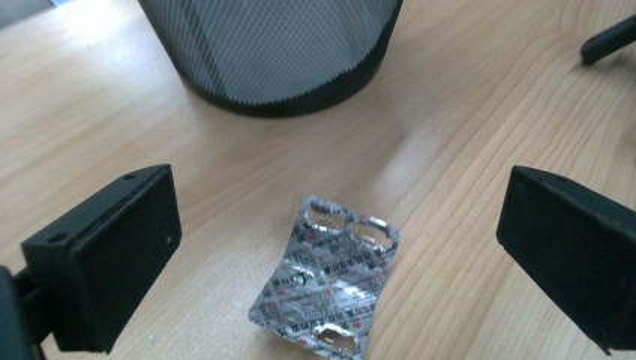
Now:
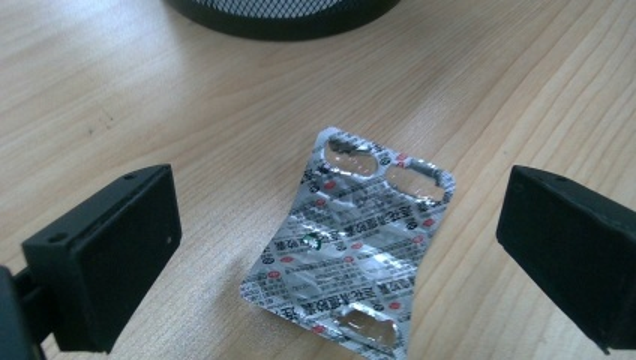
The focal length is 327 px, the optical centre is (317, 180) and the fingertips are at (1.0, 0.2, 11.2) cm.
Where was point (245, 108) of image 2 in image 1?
[249, 174]
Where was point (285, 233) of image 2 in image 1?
[280, 273]
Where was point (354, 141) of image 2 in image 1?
[328, 206]
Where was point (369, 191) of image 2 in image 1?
[340, 241]
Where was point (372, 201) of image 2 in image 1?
[343, 249]
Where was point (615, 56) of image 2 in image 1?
[539, 122]
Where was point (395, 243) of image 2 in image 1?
[360, 279]
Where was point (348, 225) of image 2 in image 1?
[326, 266]
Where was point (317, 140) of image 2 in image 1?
[302, 204]
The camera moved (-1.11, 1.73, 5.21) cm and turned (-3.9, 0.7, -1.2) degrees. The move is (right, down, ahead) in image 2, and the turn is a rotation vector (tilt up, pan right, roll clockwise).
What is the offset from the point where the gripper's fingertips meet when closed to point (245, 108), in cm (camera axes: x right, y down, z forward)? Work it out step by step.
Same point in image 1: (249, 174)
Lens distortion: small
With the camera's turn undone = (249, 174) rotated by (3.9, -0.7, 1.2) degrees = (245, 150)
Shift in y = 150 - 108 = 42 px
Pixels from centre = 150 - 180 = -30 px
Depth = (focal length * move down - pixels from centre * move ahead) / shift = (327 * 1.73 - (-30) * 5.21) / 42 = (565.71 - (-156.3)) / 42 = 722.01 / 42 = 17.2 cm
Right of the camera = (x - centre x) * depth / focal length = (245 - 317) * 17.2 / 327 = -3.8 cm
Down from the camera = (y - centre y) * depth / focal length = (108 - 180) * 17.2 / 327 = -3.8 cm
From the fingertips = (right, down, depth) - fingertips = (-3.8, -3.8, 17.2) - (1.0, 0.2, 11.2) = (-4.8, -4.0, 6.0) cm
Between the fingers? no
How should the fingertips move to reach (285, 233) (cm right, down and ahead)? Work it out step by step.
Same point in image 1: (280, 273)
Lens distortion: small
With the camera's turn undone = (280, 273) rotated by (3.9, -0.7, 1.2) degrees = (275, 249)
Shift in y = 249 - 233 = 16 px
Pixels from centre = 249 - 180 = 69 px
Depth = (focal length * move down - pixels from centre * move ahead) / shift = (327 * 1.73 - 69 * 5.21) / 16 = (565.71 - 359.49) / 16 = 206.22 / 16 = 12.9 cm
Right of the camera = (x - centre x) * depth / focal length = (285 - 317) * 12.9 / 327 = -1.3 cm
Down from the camera = (y - centre y) * depth / focal length = (233 - 180) * 12.9 / 327 = 2.1 cm
From the fingertips = (right, down, depth) - fingertips = (-1.3, 2.1, 12.9) - (1.0, 0.2, 11.2) = (-2.3, 1.9, 1.7) cm
Between the fingers? no
